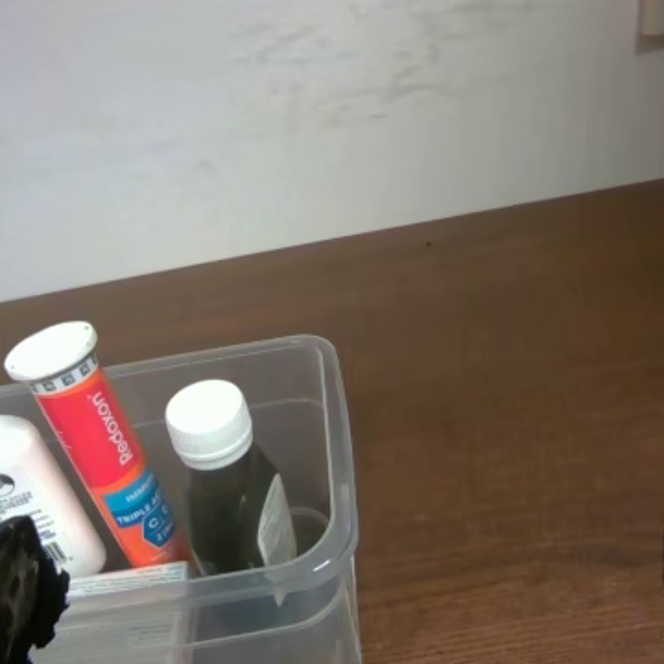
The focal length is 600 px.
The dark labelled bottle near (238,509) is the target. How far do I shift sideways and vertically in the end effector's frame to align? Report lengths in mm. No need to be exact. left 36, down 86
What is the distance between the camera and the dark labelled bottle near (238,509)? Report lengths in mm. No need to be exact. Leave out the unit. 229
